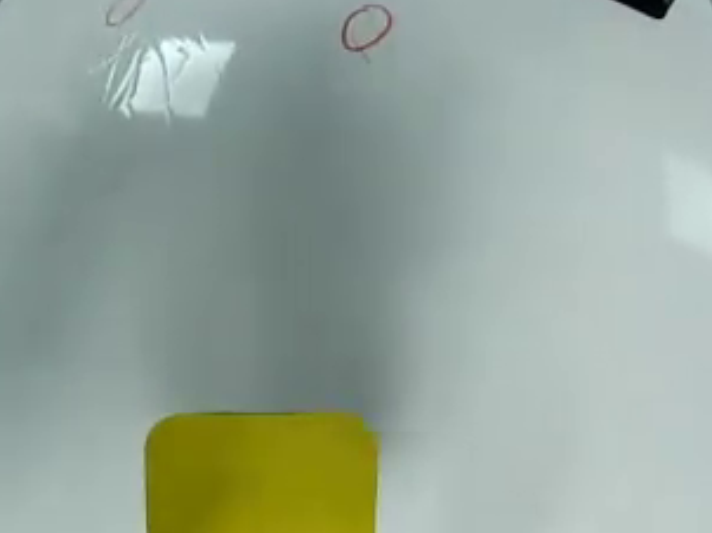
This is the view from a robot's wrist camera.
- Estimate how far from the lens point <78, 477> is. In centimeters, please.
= 17.7
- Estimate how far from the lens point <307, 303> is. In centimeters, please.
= 20.3
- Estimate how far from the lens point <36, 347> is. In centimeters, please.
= 19.7
